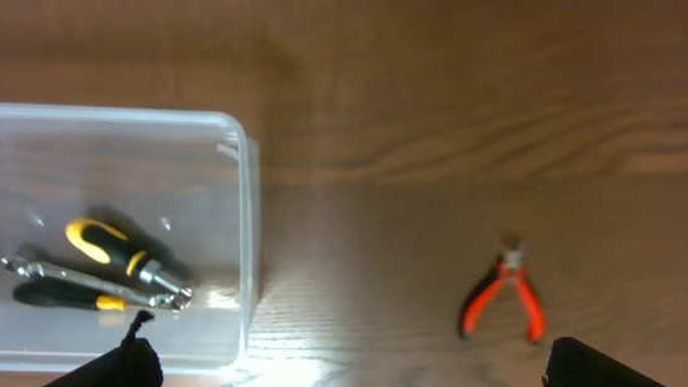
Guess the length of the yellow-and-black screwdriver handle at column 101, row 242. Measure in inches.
3 in
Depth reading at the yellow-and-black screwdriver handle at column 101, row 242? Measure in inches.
14 in
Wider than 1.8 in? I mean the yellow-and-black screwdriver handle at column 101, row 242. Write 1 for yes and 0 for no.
0
